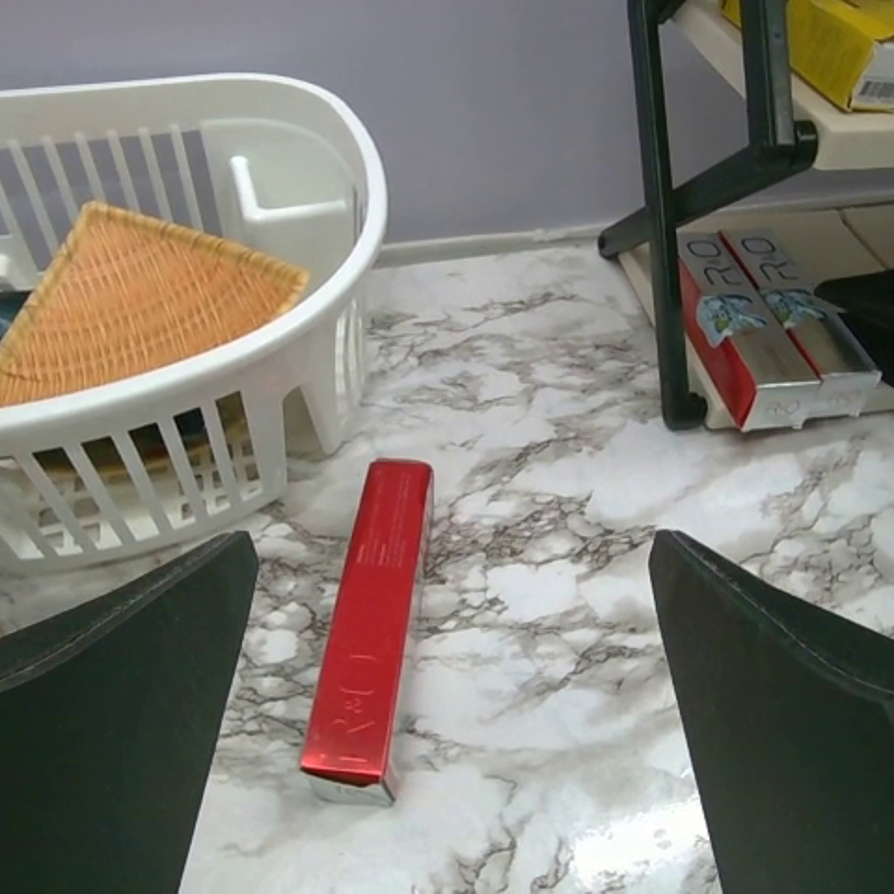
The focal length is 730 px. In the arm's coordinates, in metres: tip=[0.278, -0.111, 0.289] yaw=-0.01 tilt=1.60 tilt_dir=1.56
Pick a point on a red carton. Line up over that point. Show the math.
Red carton: at (352, 717)
Where the gripper would land: (437, 867)
Offset right in the picture ~ -0.043 m
Offset up in the picture ~ 0.055 m
Picture right, in the arm's axes = (cos(yaw), sin(yaw)) = (cos(-0.01), sin(-0.01)) = (1.000, -0.010)
Picture up, in the arm's axes = (-sin(yaw), cos(yaw)) = (0.010, 1.000)
Move = offset right * picture right + offset up * picture up = -0.043 * (1.000, -0.010) + 0.055 * (0.010, 1.000) = (-0.042, 0.055) m
Goal = tip + move = (0.278, -0.111) + (-0.042, 0.055) = (0.236, -0.056) m
Length of the move = sqrt((-0.042)**2 + 0.055**2) = 0.069 m
Lined up already (within 0.02 m)? 0.069 >= 0.02, so no
